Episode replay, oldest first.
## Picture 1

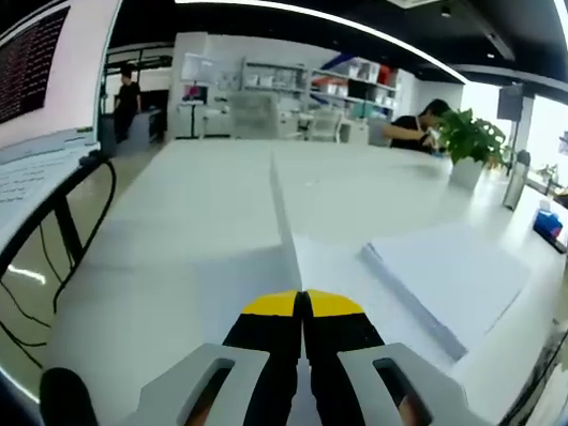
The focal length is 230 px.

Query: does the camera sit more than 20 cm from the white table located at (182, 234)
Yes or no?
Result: Yes
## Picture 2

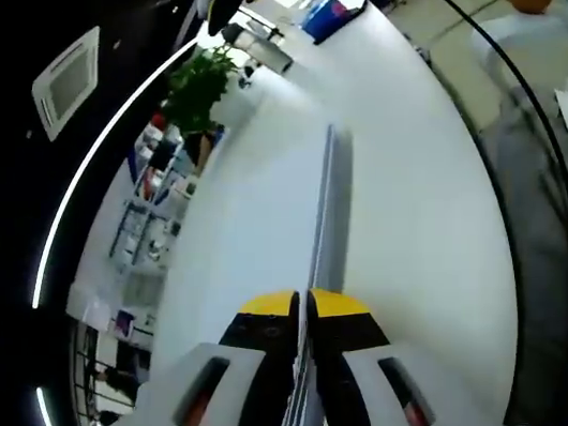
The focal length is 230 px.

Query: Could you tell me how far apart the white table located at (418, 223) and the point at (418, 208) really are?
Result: That's roughly 0.9 cm.
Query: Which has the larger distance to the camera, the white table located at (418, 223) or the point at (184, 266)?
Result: Probably the point at (184, 266).
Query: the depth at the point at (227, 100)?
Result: About 66.4 cm.
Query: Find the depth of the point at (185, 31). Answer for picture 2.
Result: It's 374.2 cm away.
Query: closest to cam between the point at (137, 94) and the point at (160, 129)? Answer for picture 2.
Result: Looks like the point at (137, 94).
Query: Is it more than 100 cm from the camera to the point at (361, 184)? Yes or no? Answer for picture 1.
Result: No
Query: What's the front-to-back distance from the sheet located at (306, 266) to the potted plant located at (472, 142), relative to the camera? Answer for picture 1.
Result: 30.8 cm more distance.
